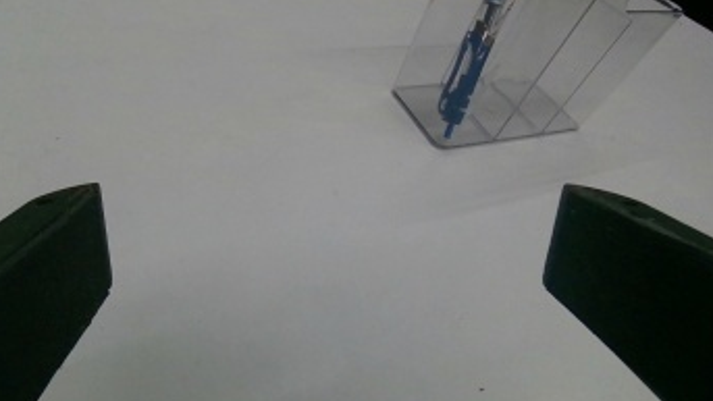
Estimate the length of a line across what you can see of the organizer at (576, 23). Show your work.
Actual span: about 13.4 cm
Edge pixels: (410, 46), (651, 46)
Span in the image = 651 - 410 = 241 px
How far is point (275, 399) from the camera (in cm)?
15.4
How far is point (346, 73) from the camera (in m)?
0.295
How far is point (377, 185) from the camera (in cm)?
23.3
